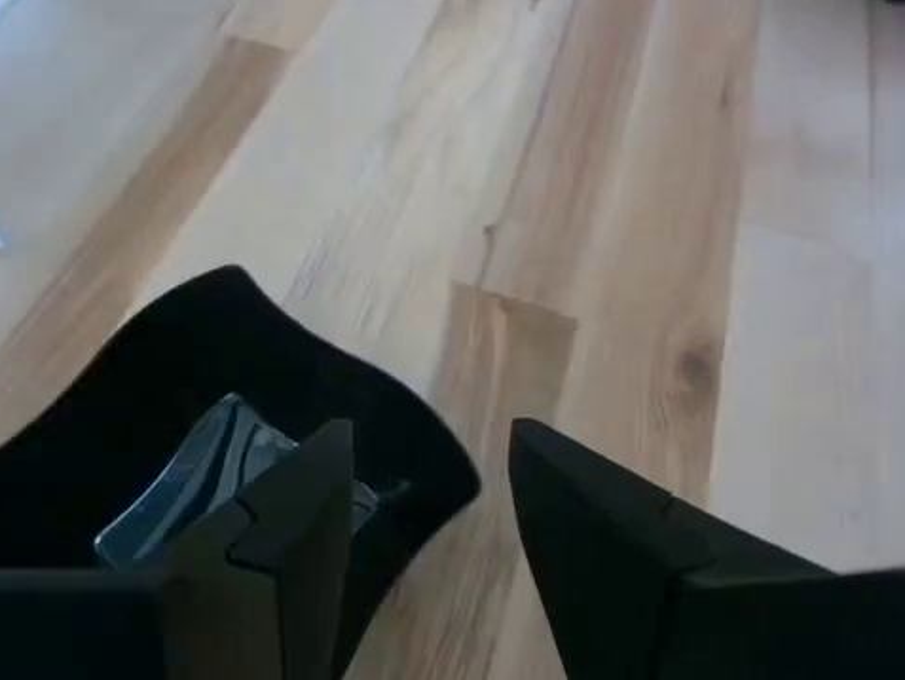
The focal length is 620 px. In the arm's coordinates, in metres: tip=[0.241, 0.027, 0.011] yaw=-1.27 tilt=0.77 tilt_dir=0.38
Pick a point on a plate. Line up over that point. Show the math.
Plate: pixel (196, 339)
Going straight down, the gripper lands at: (437, 505)
Offset right in the image ≈ -0.066 m
Offset up in the image ≈ 0.044 m
Image right, in the arm's axes = (cos(yaw), sin(yaw)) = (cos(-1.27), sin(-1.27)) = (0.296, -0.955)
Image up, in the arm's axes = (-sin(yaw), cos(yaw)) = (0.955, 0.296)
Move = offset right * image right + offset up * image up = -0.066 * (0.296, -0.955) + 0.044 * (0.955, 0.296) = (0.022, 0.076) m
Target = tip + move = (0.241, 0.027) + (0.022, 0.076) = (0.263, 0.103) m
Distance to move = sqrt(0.022^2 + 0.076^2) = 0.079 m
Lined up already (within 0.02 m)? 0.079 >= 0.02, so no
